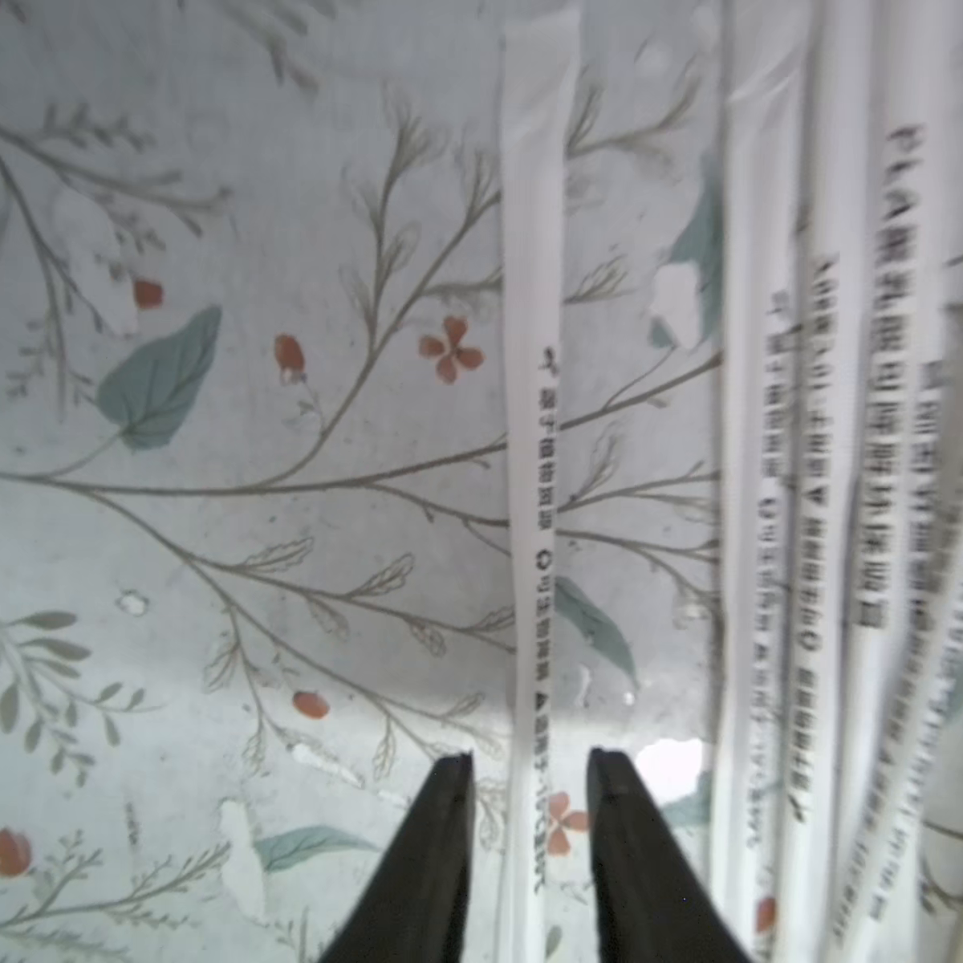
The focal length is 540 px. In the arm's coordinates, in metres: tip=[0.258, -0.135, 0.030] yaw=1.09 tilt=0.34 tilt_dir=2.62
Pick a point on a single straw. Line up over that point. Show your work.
Single straw: at (533, 334)
Spot straight below the gripper: (544, 713)
Offset right in the picture ≈ -0.002 m
Offset up in the picture ≈ 0.075 m
Picture right, in the arm's axes = (cos(yaw), sin(yaw)) = (cos(1.09), sin(1.09)) = (0.462, 0.887)
Picture up, in the arm's axes = (-sin(yaw), cos(yaw)) = (-0.887, 0.462)
Move = offset right × picture right + offset up × picture up = -0.002 × (0.462, 0.887) + 0.075 × (-0.887, 0.462) = (-0.067, 0.033) m
New position = tip + move = (0.258, -0.135) + (-0.067, 0.033) = (0.191, -0.102) m
Length of the move = √((-0.067)² + 0.033²) = 0.075 m
Already lined up (within 0.02 m)? 0.075 ≥ 0.02, so no
